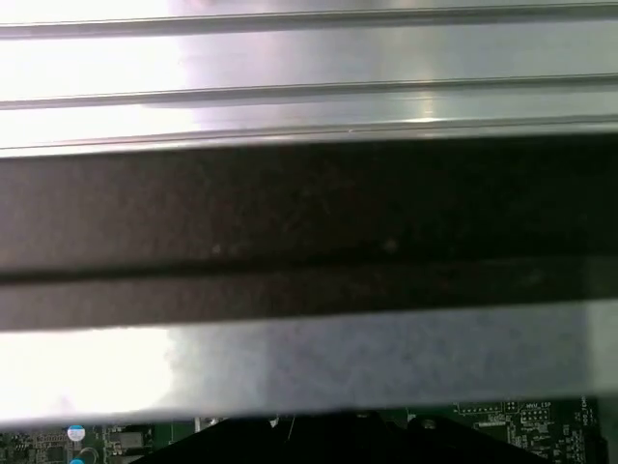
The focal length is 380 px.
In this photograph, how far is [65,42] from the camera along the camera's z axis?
0.199 metres

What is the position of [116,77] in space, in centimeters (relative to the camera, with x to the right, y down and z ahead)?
(-10.1, -8.3, 20.0)

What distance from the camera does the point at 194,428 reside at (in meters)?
0.172

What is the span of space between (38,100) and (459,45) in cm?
22.5

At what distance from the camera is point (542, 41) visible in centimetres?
20.6

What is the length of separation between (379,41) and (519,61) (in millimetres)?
77

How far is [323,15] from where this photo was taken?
0.202 meters

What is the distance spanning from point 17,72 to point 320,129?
16.1 centimetres

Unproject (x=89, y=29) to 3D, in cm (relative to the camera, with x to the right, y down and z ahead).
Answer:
(-11.5, -10.9, 20.0)

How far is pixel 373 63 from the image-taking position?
0.204 m

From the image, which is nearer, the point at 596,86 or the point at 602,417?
the point at 602,417

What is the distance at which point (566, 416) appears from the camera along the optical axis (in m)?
0.175

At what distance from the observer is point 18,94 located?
19.8cm

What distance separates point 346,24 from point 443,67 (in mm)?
57

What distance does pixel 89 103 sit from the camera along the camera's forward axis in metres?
0.201

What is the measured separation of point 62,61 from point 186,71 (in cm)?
6.5

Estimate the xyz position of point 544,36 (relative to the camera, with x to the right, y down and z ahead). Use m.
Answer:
(0.129, -0.108, 0.206)

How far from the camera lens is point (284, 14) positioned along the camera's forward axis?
0.201m

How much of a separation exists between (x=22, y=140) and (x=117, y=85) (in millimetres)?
57

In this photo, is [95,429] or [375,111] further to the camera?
[375,111]
